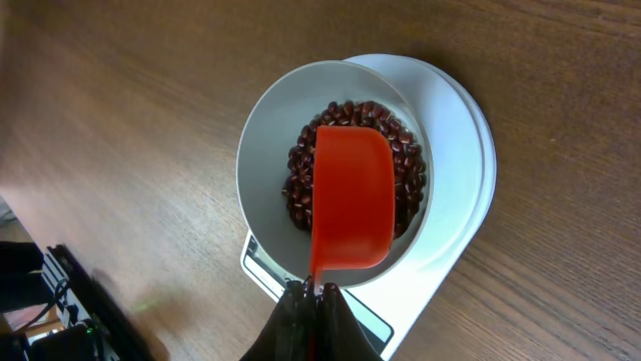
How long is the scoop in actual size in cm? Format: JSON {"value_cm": 5.7}
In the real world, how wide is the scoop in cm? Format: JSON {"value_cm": 3.2}
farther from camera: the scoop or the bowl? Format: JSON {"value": "bowl"}
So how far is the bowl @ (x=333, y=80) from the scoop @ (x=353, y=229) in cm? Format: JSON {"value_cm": 9.5}
